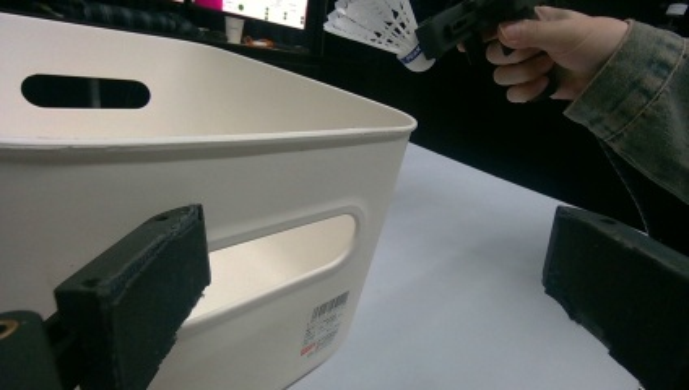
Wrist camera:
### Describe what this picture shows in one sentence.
A white plastic bin with cut-out handles stands on a pale surface between two dark gripper jaws, while a hand in a denim sleeve holds a black device by a white shuttlecock at the top.

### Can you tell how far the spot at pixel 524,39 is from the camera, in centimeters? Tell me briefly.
26.1 centimeters from the camera.

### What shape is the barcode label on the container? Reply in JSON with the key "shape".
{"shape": "rectangular"}

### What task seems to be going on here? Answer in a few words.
Moving a shuttlecock with a gripper

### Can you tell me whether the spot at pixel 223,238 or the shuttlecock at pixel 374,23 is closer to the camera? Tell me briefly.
The spot at pixel 223,238 is closer to the camera.

